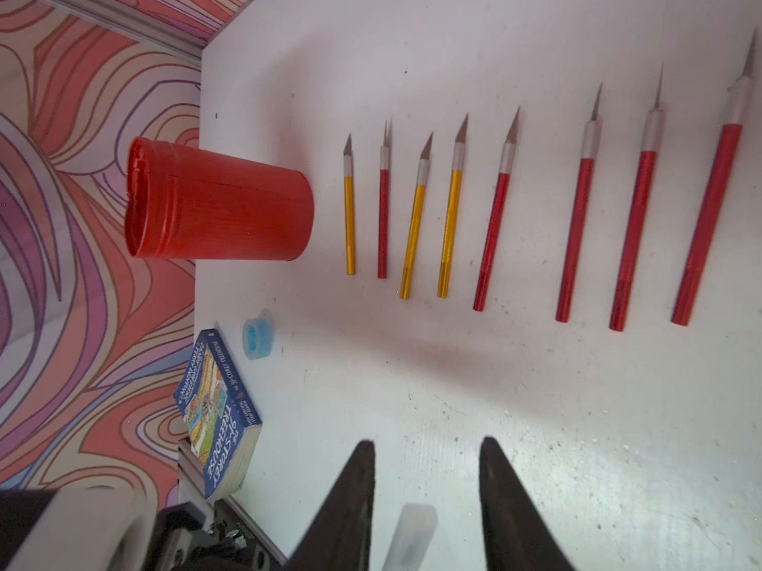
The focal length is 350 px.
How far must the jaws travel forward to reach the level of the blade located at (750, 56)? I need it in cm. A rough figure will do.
13 cm
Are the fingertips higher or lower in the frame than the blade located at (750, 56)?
lower
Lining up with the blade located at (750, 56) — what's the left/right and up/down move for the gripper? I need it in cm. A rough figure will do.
right: 16 cm, then up: 10 cm
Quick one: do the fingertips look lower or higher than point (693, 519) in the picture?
higher
